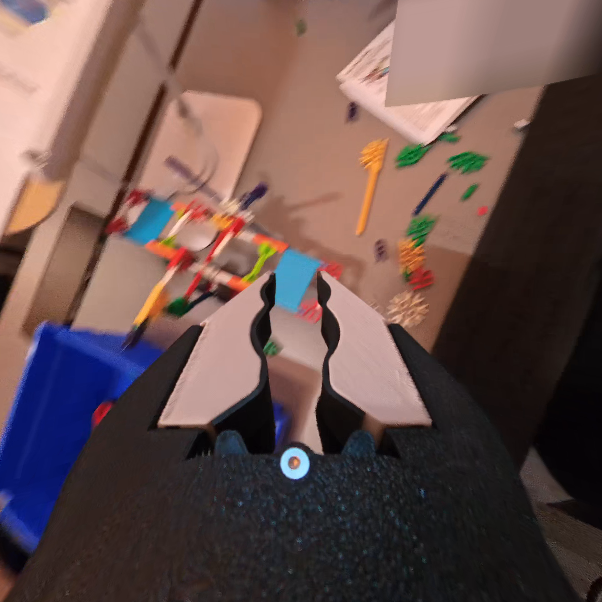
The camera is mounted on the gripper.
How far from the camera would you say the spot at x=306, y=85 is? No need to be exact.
It's 13 inches away.
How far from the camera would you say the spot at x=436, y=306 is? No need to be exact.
It's 11 inches away.
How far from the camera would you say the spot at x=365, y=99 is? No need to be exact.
It's 12 inches away.
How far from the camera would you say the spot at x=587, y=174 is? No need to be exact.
It's 9 inches away.
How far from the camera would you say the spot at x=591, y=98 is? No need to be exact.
It's 9 inches away.
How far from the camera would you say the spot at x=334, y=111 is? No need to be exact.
It's 13 inches away.
